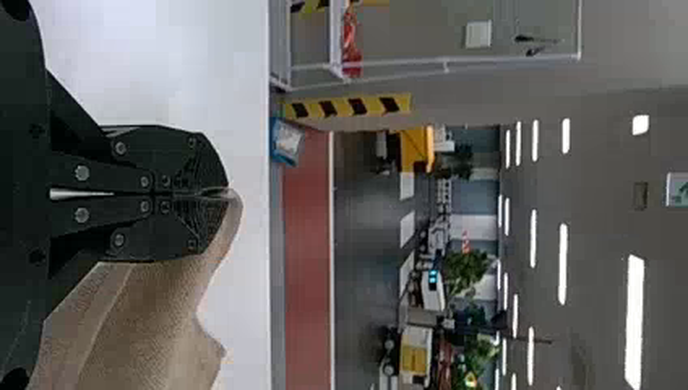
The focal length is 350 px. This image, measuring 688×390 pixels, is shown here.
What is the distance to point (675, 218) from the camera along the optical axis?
106.61 inches

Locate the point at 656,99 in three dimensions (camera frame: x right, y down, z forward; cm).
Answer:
(160.1, -48.0, 178.5)

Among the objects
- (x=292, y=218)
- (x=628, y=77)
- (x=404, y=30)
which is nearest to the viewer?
(x=628, y=77)

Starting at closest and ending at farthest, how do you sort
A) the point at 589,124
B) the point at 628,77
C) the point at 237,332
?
1. the point at 237,332
2. the point at 628,77
3. the point at 589,124

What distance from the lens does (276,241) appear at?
2.210m

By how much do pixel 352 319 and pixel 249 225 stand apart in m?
3.599

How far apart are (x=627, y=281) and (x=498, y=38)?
3.083 meters

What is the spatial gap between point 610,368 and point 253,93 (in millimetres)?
4924

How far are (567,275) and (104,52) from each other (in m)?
6.376

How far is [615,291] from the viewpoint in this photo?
12.164 feet

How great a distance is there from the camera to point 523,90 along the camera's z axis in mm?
1762

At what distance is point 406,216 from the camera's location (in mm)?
7256

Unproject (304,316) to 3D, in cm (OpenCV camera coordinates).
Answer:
(-29.7, 91.2, 261.5)

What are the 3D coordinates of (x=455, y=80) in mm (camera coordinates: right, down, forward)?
(590, -601, 1863)

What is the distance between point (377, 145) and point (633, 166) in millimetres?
2801

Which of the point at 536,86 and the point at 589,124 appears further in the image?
the point at 589,124

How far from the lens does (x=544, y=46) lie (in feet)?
5.504

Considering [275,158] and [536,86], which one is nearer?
[536,86]

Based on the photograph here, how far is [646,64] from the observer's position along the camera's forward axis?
159.1 cm

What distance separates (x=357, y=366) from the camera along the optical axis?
3.984 m

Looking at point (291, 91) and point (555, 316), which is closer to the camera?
point (291, 91)

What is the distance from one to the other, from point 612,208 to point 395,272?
10.895 ft

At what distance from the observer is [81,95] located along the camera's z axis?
26.2 cm
